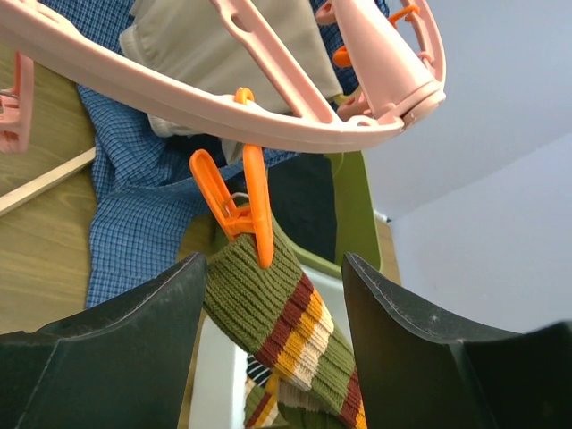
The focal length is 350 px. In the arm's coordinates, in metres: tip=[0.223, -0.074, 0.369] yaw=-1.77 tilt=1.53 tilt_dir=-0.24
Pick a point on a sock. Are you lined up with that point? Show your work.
Sock: at (268, 304)
Spot straight below the gripper: (258, 271)
Error right in the image ~ 0.010 m
Error up in the image ~ -0.010 m
Image right, in the arm's axes = (cos(yaw), sin(yaw)) = (cos(-1.77), sin(-1.77)) = (-0.198, -0.980)
Image up, in the arm's axes = (-sin(yaw), cos(yaw)) = (0.980, -0.198)
Move = error right * image right + error up * image up = 0.010 * (-0.198, -0.980) + (-0.010) * (0.980, -0.198) = (-0.012, -0.008) m
Goal = tip + move = (0.223, -0.074) + (-0.012, -0.008) = (0.211, -0.082) m
Distance to move = sqrt((-0.012)**2 + (-0.008)**2) = 0.014 m
Lined up (within 0.02 m)? 0.014 < 0.02, so yes
